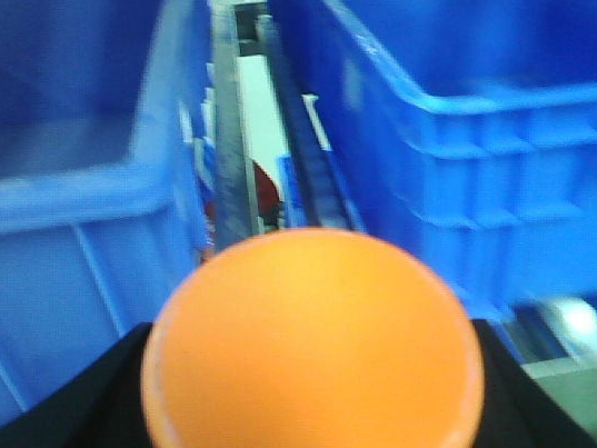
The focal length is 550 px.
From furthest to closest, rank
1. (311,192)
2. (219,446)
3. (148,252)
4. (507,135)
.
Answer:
(311,192)
(507,135)
(148,252)
(219,446)

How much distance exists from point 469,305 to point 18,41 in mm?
547

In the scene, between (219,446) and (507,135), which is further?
(507,135)

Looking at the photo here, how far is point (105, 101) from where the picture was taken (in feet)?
2.15

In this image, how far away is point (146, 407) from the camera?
0.08 m

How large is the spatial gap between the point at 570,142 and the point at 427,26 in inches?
16.04

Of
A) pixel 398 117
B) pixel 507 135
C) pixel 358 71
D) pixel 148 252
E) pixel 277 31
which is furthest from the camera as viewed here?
pixel 277 31

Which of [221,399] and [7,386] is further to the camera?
[7,386]

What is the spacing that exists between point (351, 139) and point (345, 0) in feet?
0.75

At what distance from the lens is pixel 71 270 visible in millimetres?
257

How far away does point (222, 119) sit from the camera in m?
0.61

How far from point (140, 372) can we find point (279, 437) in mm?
39

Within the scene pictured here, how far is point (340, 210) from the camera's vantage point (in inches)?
19.96

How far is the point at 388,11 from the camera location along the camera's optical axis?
63.4 centimetres

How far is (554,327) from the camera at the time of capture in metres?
0.38

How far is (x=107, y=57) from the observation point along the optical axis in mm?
626

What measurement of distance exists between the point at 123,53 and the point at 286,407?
2.051 feet

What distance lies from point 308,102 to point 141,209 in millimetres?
497

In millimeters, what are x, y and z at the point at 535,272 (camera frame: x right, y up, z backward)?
(155, -32, -363)

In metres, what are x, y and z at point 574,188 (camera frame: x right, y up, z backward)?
(0.161, 0.021, -0.322)

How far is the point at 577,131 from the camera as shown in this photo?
0.29m

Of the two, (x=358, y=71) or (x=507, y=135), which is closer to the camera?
(x=507, y=135)

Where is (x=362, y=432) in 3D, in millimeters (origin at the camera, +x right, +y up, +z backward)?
(8, -27, -74)
